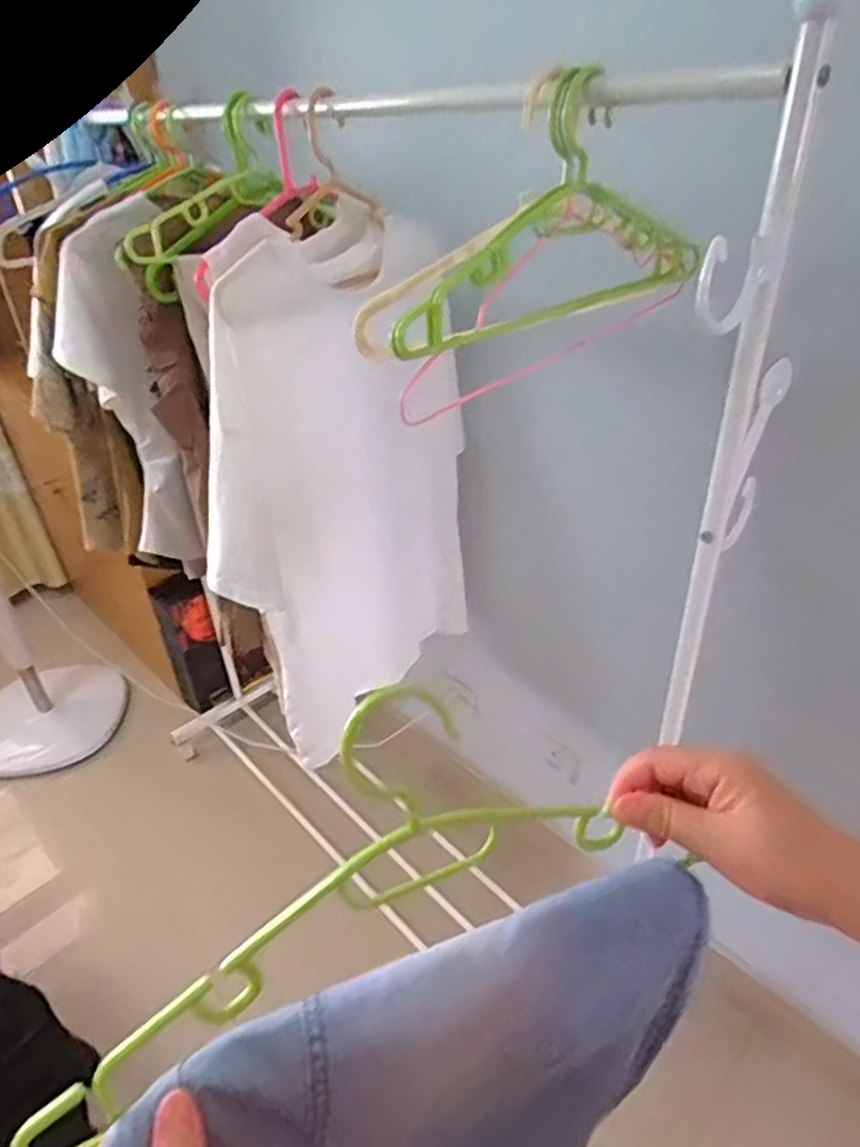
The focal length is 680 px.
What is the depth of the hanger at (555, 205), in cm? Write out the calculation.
Endpoints: (390, 340), (698, 247)
Actual size ≈ 26.3 cm
Size in pixels = √((698 - 390)² + (340 - 247)²) = 322 px
Depth = focal length × actual size / size in pixels = 680 × 26.3 / 322 = 55.5 cm
